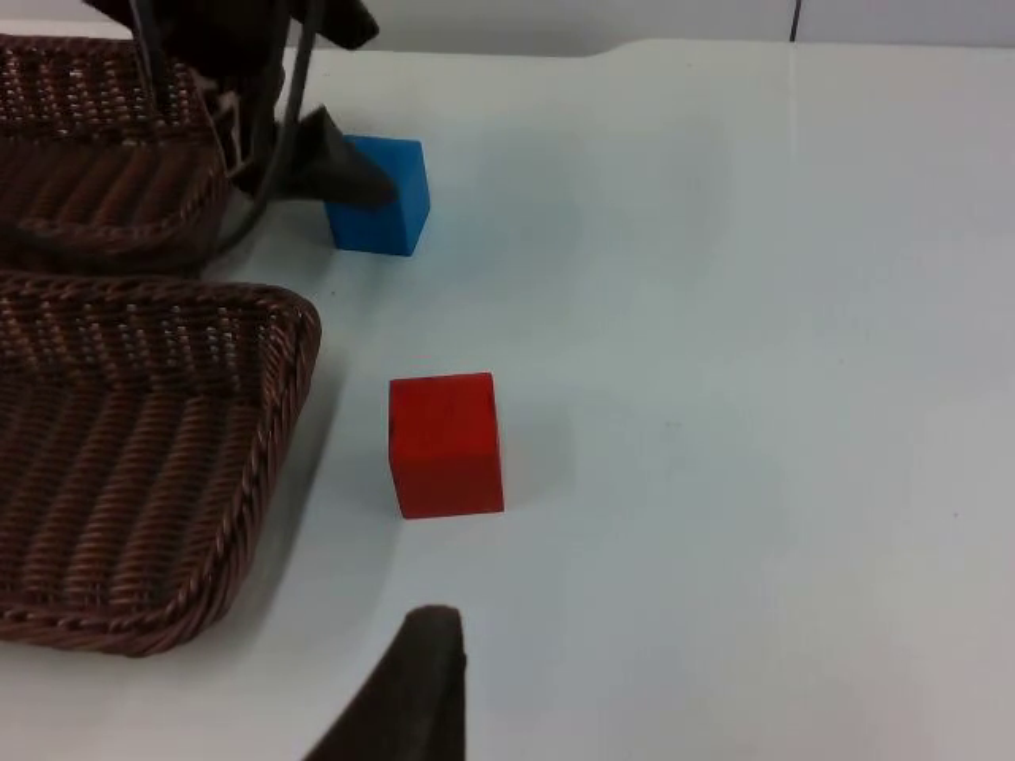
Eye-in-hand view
**I'm about to grab the red cube seen at (441, 419). How wide is it, in inches? Just the number.**
1.9

**How far off is the blue cube seen at (389, 229) from whoever took this picture, in inches? Just the number.**
22.7

**Work out how far the red cube seen at (441, 419) is from the camera's viewpoint. [inches] Just the number.**
17.4

